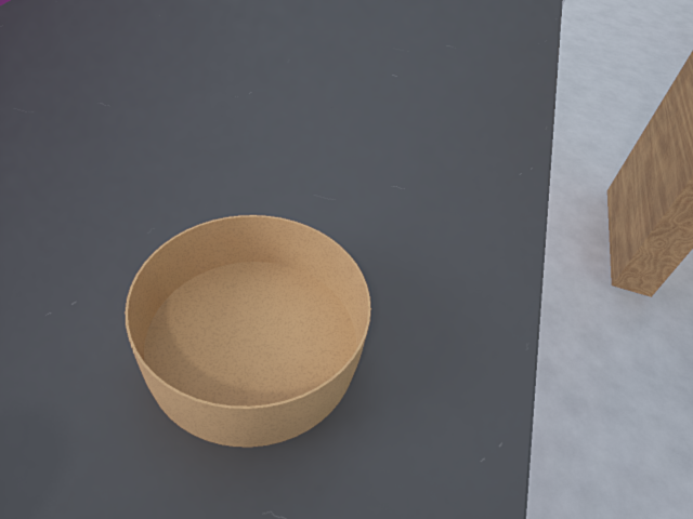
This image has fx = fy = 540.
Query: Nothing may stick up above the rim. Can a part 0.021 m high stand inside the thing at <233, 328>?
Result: Yes.
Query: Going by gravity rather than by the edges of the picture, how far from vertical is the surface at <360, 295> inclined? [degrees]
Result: 1°.
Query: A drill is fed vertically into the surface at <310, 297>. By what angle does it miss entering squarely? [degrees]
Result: 0°.
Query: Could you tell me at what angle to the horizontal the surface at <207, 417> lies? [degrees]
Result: 89°.
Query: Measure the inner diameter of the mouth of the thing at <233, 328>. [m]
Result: 0.123 m.
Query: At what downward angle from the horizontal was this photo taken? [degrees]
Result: 48°.
